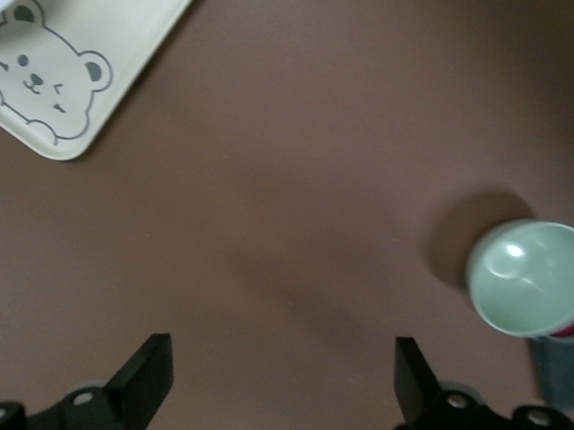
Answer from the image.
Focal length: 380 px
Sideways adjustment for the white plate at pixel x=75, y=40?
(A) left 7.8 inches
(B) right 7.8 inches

(A) left 7.8 inches

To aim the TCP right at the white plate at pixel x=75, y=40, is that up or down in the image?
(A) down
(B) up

(B) up

